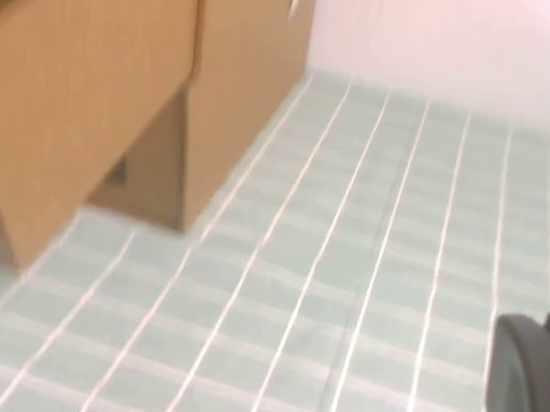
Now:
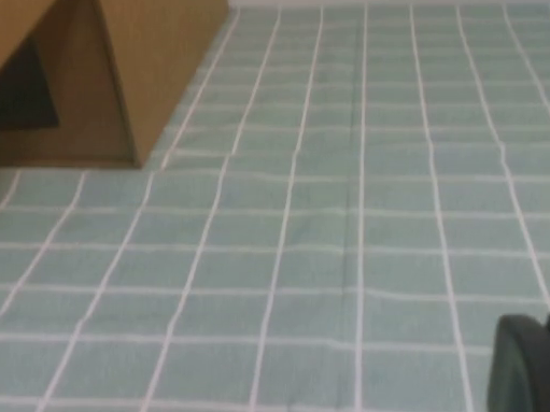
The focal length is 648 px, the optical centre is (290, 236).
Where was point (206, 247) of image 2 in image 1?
[217, 335]
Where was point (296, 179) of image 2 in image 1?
[309, 288]
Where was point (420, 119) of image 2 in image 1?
[435, 253]
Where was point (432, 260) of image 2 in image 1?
[397, 408]
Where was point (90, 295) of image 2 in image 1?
[112, 358]
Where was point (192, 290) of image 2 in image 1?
[194, 377]
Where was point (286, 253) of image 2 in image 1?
[281, 361]
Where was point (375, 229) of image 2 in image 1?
[360, 361]
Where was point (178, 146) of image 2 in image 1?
[219, 220]
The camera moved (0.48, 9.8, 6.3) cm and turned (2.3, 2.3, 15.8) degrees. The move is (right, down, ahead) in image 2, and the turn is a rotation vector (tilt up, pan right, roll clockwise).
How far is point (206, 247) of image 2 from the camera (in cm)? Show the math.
Same point in image 1: (217, 335)
Lens distortion: small
With the camera's turn undone = (217, 335) rotated by (-2.3, -2.3, -15.8) degrees = (224, 382)
Disparity in y = 382 - 247 = 135 px
Pixels from centre = 382 - 236 = 146 px
Depth = (focal length * move down - pixels from centre * move ahead) / disparity = (648 * 9.8 - 146 * 6.3) / 135 = (6350.4 - 919.8) / 135 = 5430.6 / 135 = 40.2 cm
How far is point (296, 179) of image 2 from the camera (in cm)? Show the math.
Same point in image 1: (309, 288)
Lens distortion: small
With the camera's turn undone = (309, 288) rotated by (-2.3, -2.3, -15.8) degrees = (300, 310)
Disparity in y = 310 - 179 = 131 px
Pixels from centre = 310 - 236 = 74 px
Depth = (focal length * move down - pixels from centre * move ahead) / disparity = (648 * 9.8 - 74 * 6.3) / 131 = (6350.4 - 466.2) / 131 = 5884.2 / 131 = 44.9 cm
